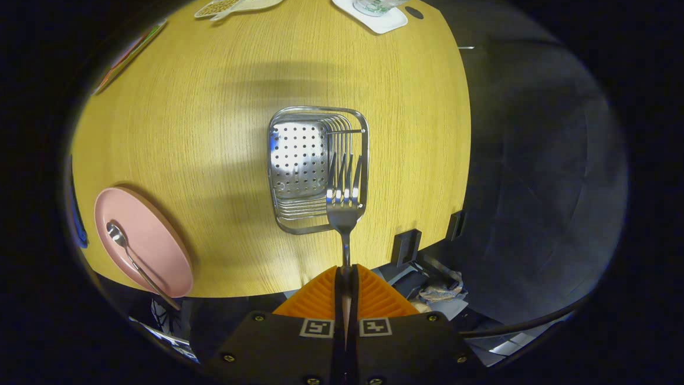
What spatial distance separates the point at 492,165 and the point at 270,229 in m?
0.841

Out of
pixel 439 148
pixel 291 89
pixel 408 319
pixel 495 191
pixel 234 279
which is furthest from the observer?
pixel 495 191

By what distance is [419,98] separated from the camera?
28.8 centimetres

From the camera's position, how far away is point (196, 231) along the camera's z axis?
0.198 metres

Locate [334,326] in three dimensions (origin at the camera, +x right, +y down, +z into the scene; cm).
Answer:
(-0.4, 6.6, 6.4)

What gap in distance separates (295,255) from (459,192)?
0.411 metres

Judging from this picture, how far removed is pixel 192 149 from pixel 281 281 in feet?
0.850

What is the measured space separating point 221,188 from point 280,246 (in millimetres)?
123

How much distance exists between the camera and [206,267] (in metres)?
0.213

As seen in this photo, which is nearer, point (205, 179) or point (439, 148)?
point (205, 179)

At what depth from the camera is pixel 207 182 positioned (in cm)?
19.2

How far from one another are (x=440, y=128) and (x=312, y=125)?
0.873 ft

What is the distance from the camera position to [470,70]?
47.4cm

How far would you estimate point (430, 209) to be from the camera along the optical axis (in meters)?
0.382

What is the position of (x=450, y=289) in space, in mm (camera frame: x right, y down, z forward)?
(620, 645, 844)

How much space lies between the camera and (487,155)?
62.1 cm

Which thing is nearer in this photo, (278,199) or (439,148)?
(278,199)

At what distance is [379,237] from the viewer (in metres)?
0.337

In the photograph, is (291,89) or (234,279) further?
(234,279)

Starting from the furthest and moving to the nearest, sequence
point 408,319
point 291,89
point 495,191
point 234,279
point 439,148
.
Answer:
1. point 495,191
2. point 439,148
3. point 234,279
4. point 291,89
5. point 408,319

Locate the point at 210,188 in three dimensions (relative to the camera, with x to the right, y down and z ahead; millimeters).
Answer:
(-160, -6, 195)

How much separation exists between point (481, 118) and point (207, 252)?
0.932m

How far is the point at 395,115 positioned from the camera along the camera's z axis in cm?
27.6
